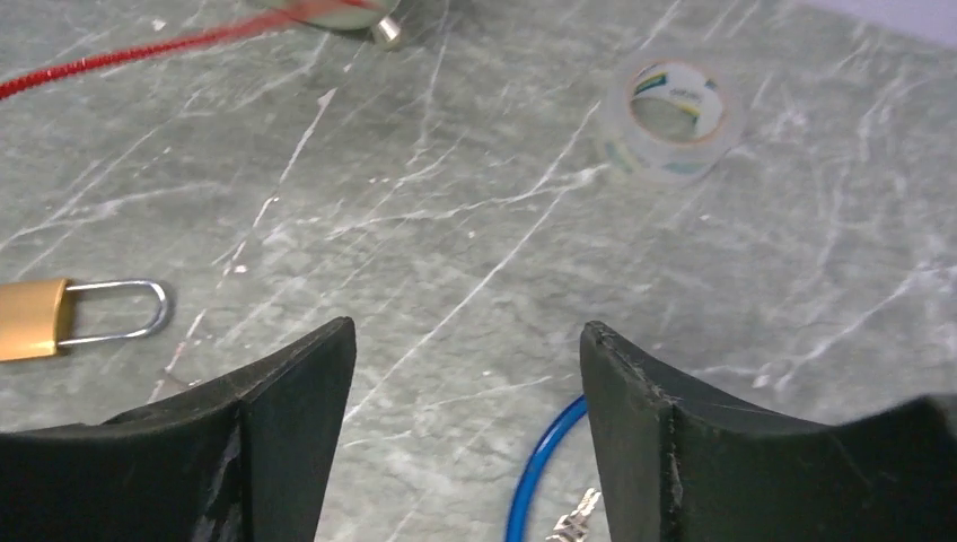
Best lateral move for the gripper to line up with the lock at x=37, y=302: left.
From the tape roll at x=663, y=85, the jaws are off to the left as seen in the photo.
